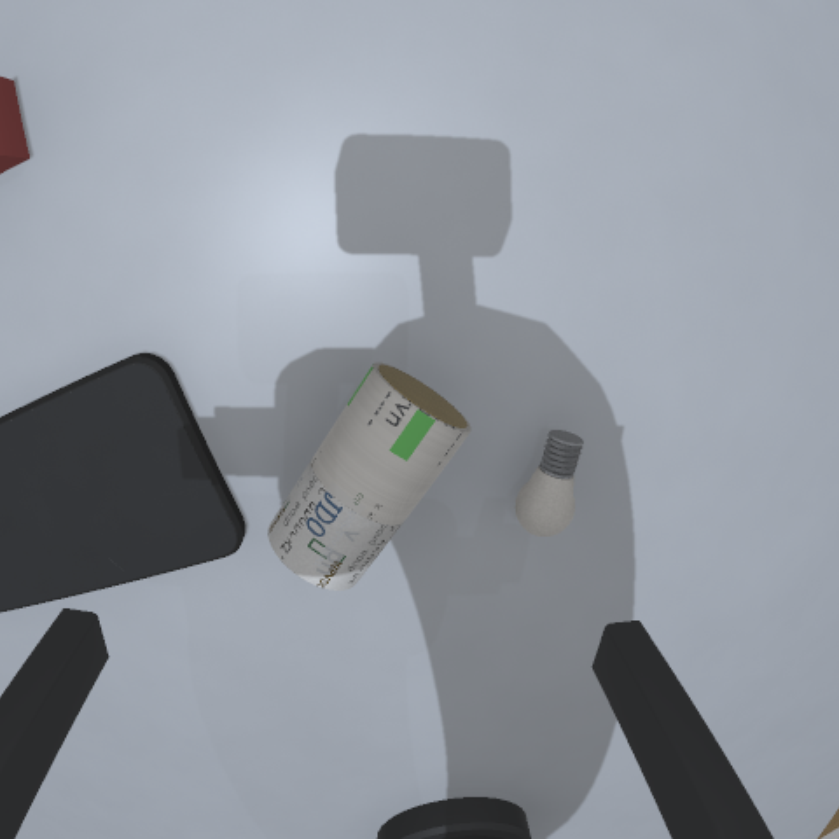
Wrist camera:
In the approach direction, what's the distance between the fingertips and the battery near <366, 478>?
Counting only the direction the gripper points, the battery near <366, 478> is ahead of the jaw tips by 5.8 centimetres.
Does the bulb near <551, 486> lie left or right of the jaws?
To bring the tool in line with the bulb near <551, 486>, nudge it right.
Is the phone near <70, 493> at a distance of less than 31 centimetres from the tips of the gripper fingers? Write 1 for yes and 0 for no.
1
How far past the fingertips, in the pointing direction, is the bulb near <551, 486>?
Measured along the approach axis, the fingertips are short of the bulb near <551, 486> by 7.5 centimetres.
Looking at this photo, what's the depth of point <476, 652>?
Seen from the camera, point <476, 652> lies at a depth of 20.8 centimetres.
